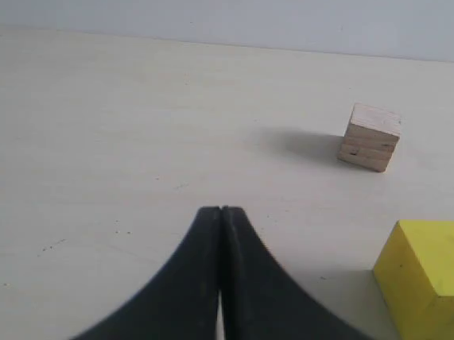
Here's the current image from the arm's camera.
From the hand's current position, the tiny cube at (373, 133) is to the right.
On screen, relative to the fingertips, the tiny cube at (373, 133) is higher.
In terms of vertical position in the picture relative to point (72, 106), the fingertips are further down.
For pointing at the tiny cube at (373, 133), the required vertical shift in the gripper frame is down.
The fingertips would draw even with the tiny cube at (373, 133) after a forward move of 0.278 meters.
